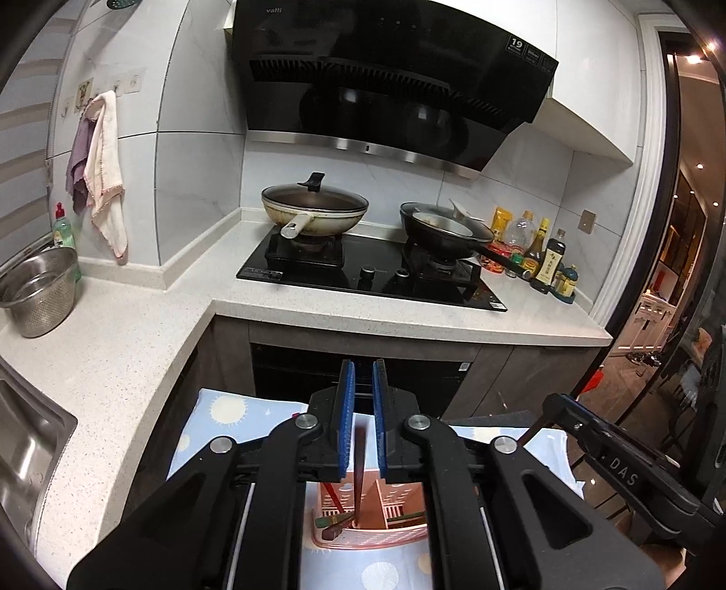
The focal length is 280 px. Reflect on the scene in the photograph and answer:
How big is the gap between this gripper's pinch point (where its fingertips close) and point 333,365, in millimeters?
580

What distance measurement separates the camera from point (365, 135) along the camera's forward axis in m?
0.856

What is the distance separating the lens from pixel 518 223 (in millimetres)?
1075

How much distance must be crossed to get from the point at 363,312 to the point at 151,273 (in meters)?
0.508

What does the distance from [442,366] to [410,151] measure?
28.91 inches

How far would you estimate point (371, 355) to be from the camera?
2.195 ft

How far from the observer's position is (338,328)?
607mm

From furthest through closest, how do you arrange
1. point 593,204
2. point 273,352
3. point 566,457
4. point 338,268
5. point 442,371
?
point 593,204 → point 338,268 → point 442,371 → point 273,352 → point 566,457

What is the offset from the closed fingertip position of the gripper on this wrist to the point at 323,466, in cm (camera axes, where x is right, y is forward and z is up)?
(-1.0, -6.7, -1.1)

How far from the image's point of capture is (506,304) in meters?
0.803

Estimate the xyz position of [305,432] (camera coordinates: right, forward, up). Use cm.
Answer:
(-1.7, 7.1, -3.9)

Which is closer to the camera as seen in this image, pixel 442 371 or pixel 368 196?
pixel 442 371

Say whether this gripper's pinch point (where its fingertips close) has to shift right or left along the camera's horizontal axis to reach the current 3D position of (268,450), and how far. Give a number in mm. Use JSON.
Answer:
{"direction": "left", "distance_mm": 25}

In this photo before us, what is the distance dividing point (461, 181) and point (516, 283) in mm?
467

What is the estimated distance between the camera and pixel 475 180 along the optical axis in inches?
40.53

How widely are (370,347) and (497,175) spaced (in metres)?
0.920

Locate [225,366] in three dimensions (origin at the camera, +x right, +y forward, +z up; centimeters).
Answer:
(-37.1, 66.6, -19.3)

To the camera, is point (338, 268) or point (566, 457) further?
point (338, 268)

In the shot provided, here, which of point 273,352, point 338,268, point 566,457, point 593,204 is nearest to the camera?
point 566,457

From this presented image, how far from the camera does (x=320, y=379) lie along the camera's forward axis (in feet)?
2.328

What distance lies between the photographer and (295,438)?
0.224 ft

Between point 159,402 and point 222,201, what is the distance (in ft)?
2.336

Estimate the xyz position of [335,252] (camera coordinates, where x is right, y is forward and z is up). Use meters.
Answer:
(-0.088, 0.853, 0.130)

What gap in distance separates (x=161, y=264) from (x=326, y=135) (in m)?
0.681

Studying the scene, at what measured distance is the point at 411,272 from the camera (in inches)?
33.68

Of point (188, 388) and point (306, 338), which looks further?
point (306, 338)

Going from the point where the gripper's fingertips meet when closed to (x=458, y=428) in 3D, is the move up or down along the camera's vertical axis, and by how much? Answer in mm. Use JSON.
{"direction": "down", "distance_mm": 198}
